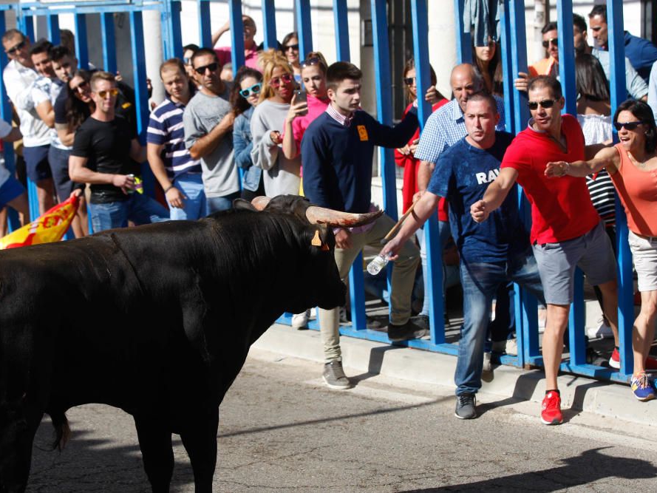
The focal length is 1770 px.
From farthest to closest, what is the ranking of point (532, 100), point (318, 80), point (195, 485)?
point (318, 80), point (532, 100), point (195, 485)

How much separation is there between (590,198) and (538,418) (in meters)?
1.39

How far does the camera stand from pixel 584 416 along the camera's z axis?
35.3 ft

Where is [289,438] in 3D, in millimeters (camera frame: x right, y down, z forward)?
(-231, 1132, 10430)

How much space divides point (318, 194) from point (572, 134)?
6.29 ft

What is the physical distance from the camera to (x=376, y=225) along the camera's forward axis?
1243 centimetres

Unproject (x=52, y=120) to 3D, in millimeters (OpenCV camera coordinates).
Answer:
(-2547, -1168, 16363)

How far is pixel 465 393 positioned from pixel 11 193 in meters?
7.69

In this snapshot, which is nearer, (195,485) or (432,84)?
(195,485)

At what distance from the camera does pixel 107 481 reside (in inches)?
363

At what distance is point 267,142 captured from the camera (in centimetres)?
1299

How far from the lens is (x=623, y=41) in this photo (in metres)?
10.7

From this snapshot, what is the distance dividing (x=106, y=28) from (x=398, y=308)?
16.7 ft

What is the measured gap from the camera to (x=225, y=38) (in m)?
21.8

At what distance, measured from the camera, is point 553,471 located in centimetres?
928

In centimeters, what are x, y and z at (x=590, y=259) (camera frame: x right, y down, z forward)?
(160, 8, 1078)

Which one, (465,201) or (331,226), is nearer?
(331,226)

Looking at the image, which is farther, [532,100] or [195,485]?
[532,100]

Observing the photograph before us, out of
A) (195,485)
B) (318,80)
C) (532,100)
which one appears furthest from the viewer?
(318,80)

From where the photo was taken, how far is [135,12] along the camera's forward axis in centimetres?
1601

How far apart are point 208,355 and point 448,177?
142 inches

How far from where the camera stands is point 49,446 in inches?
402

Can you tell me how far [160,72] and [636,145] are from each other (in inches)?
219
